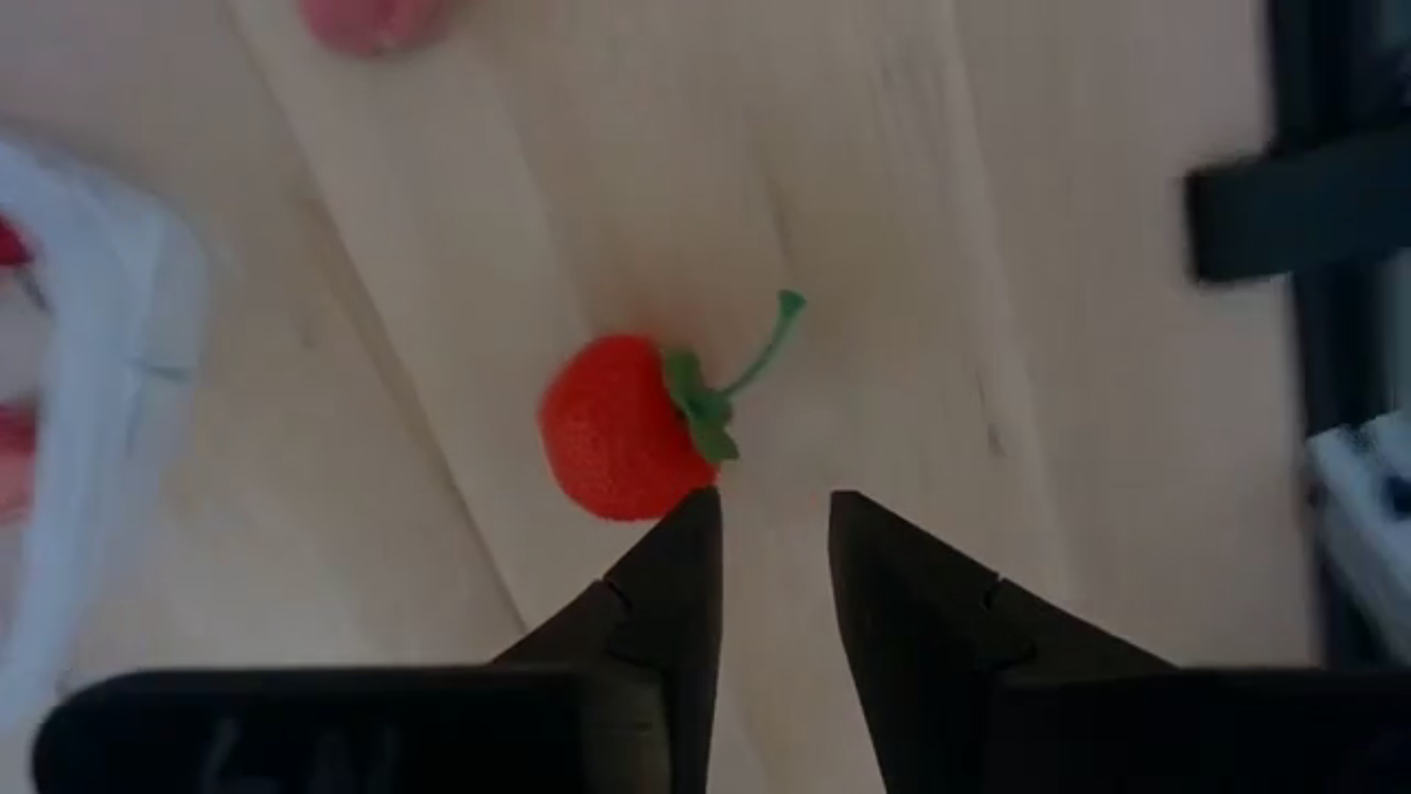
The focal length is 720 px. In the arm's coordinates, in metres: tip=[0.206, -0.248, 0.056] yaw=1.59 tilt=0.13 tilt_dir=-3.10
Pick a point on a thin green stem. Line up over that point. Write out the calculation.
Thin green stem: at (772, 349)
Where the gripper would land: (753, 419)
Gap right in the image ≈ 0.004 m
Gap up in the image ≈ 0.018 m
Image right, in the arm's axes = (cos(yaw), sin(yaw)) = (cos(1.59), sin(1.59)) = (-0.019, 1.000)
Image up, in the arm's axes = (-sin(yaw), cos(yaw)) = (-1.000, -0.019)
Move = gap right × image right + gap up × image up = 0.004 × (-0.019, 1.000) + 0.018 × (-1.000, -0.019) = (-0.018, 0.004) m
New position = tip + move = (0.206, -0.248) + (-0.018, 0.004) = (0.188, -0.244) m
Length of the move = √((-0.018)² + 0.004²) = 0.018 m
Already lined up (within 0.02 m)? 0.018 < 0.02, so yes
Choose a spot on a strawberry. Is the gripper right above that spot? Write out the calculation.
Strawberry: at (629, 426)
Where the gripper would land: (753, 419)
Gap right in the image ≈ -0.027 m
Gap up in the image ≈ 0.006 m
Image right, in the arm's axes = (cos(yaw), sin(yaw)) = (cos(1.59), sin(1.59)) = (-0.019, 1.000)
Image up, in the arm's axes = (-sin(yaw), cos(yaw)) = (-1.000, -0.019)
Move = gap right × image right + gap up × image up = -0.027 × (-0.019, 1.000) + 0.006 × (-1.000, -0.019) = (-0.005, -0.027) m
New position = tip + move = (0.206, -0.248) + (-0.005, -0.027) = (0.201, -0.275) m
Length of the move = √((-0.005)² + (-0.027)²) = 0.027 m
Lined up (within 0.02 m)? 0.027 ≥ 0.02, so no
